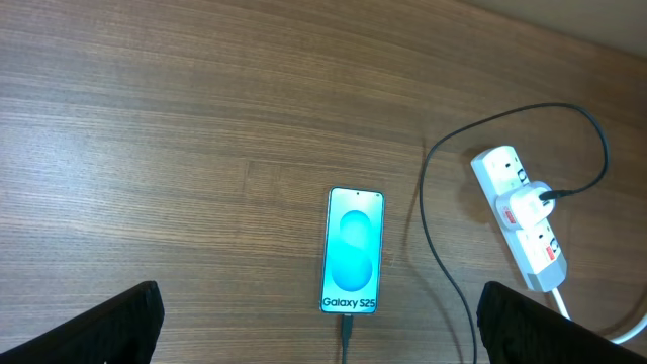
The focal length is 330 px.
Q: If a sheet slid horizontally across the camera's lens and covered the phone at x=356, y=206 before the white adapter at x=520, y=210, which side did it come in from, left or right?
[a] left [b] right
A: a
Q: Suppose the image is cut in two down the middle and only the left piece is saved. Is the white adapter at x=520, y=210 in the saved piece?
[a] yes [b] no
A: b
